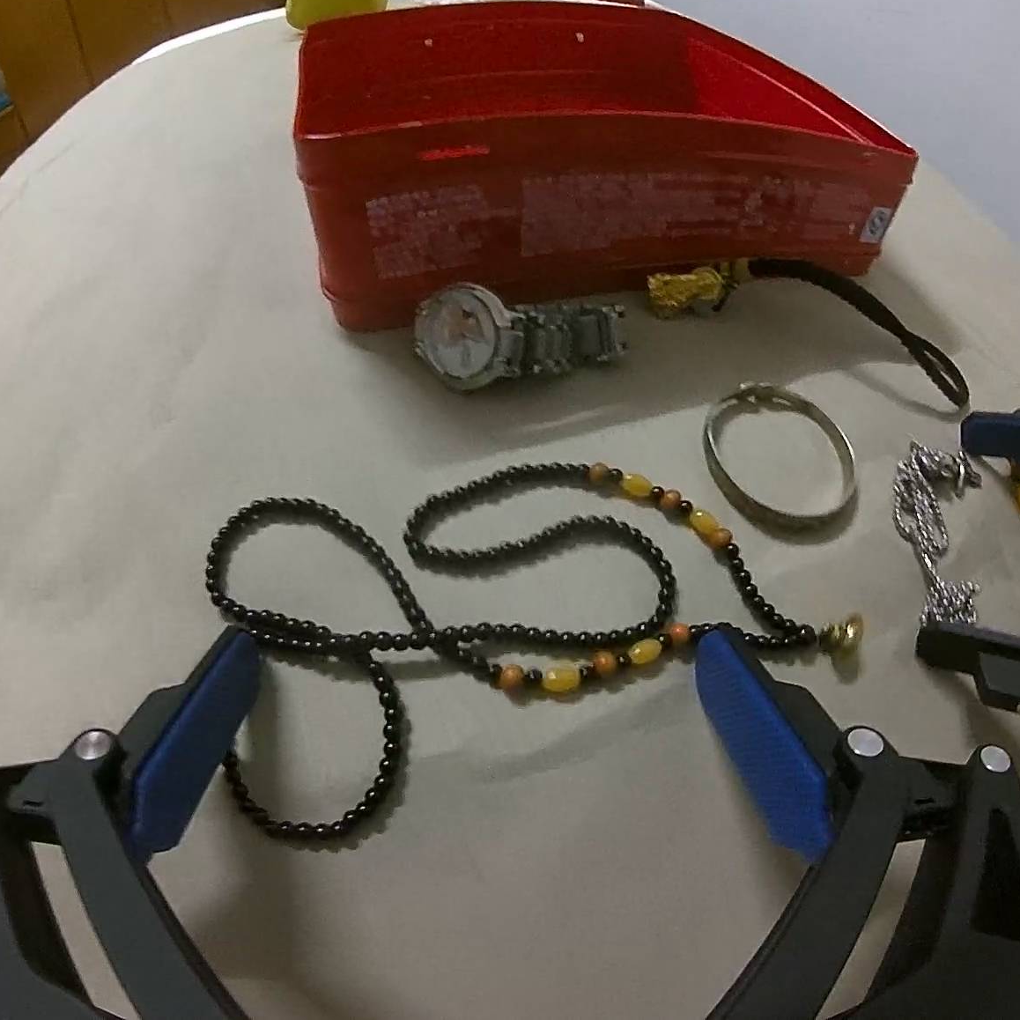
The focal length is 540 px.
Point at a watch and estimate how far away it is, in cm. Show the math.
Position in the image: (468, 337)
Edges: (414, 336), (624, 336)
Apparent size = 624 - 414 = 210 px
Physical size: about 6.1 cm
Depth = focal length * physical size / apparent size = 540 * 6.1 / 210 = 15.7 cm
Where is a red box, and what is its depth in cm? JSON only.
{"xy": [536, 151], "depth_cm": 12.5}
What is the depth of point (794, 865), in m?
0.079
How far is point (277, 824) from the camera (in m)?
0.089
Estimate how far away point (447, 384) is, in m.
0.152
